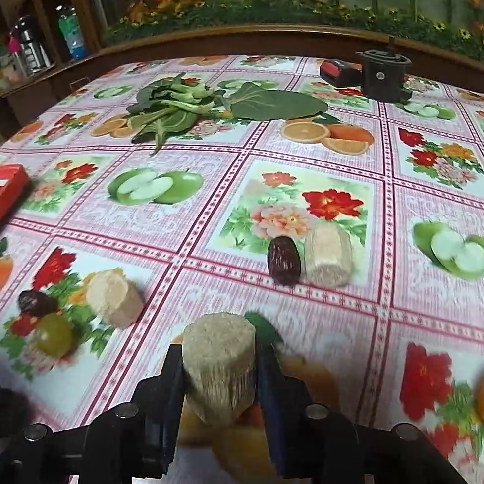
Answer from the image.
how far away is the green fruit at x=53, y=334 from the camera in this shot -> ~14.4 cm
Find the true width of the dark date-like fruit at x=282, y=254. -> ~1.7 cm
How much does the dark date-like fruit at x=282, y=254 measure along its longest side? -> ~2.6 cm
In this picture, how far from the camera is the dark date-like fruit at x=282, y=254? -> ~15.4 cm
